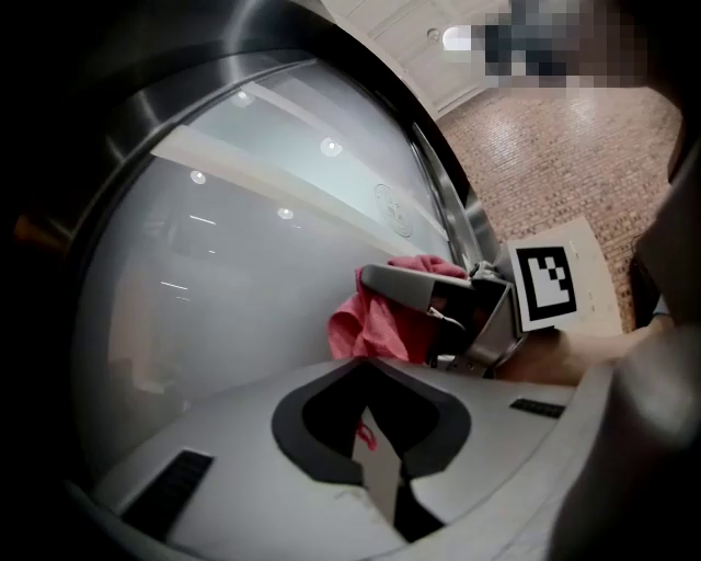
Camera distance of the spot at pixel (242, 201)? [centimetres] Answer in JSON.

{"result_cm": 12.3}

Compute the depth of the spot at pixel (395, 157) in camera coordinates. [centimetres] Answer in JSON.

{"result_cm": 50.9}

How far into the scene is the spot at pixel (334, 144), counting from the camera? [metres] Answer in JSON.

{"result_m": 0.251}

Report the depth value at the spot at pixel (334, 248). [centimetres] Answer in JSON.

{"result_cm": 18.8}

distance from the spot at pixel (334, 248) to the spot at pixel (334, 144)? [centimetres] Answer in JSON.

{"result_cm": 21.7}

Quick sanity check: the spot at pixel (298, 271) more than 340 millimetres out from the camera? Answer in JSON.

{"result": false}

